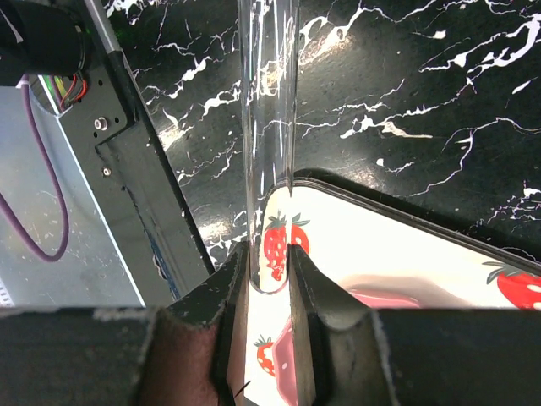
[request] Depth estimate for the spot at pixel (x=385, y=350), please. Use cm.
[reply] 3.4 centimeters
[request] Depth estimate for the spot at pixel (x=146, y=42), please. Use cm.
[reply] 30.9 centimeters
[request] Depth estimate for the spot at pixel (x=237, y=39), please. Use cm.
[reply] 27.1 centimeters
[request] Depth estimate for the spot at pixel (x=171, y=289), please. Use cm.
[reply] 38.7 centimeters
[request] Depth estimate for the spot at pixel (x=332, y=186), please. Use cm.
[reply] 25.6 centimeters
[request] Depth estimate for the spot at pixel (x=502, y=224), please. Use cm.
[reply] 22.8 centimeters
